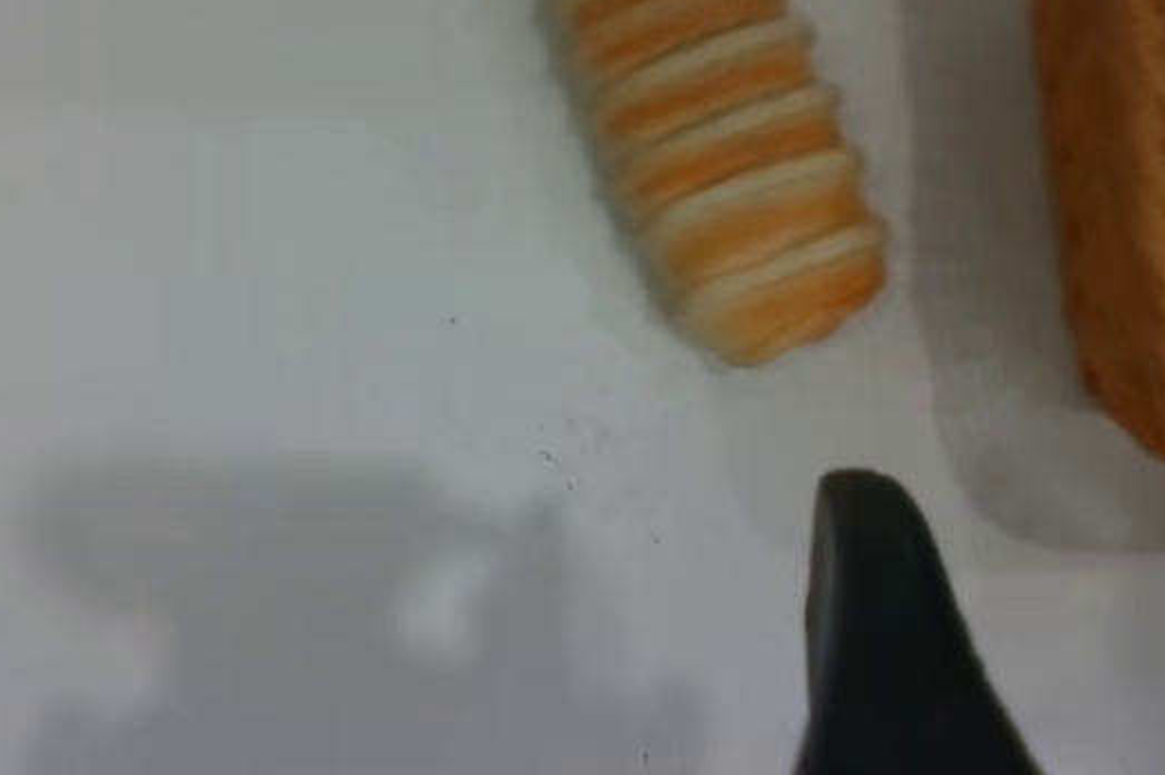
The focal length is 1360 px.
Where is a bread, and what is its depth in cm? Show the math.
Position in the image: (736, 174)
Edges: (592, 124), (811, 44)
Apparent size = sqrt((811 - 592)^2 + (124 - 44)^2) = 233 px
True size: about 5.3 cm
Distance = focal length * true size / apparent size = 1360 * 5.3 / 233 = 30.9 cm
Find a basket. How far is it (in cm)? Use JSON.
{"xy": [1152, 16], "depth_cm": 28.4}
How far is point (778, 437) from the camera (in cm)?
32.1
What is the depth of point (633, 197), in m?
0.309
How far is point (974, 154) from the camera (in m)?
0.355
